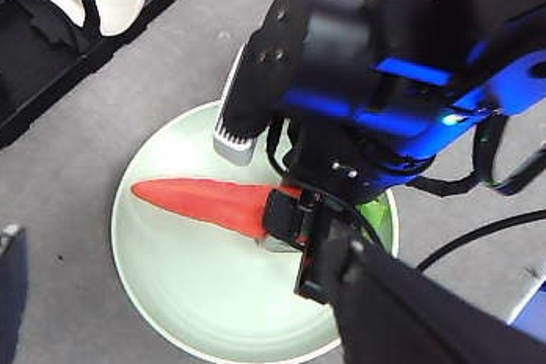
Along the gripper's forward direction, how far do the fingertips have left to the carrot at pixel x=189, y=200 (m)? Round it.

0.34

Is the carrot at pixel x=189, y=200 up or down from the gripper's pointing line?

down

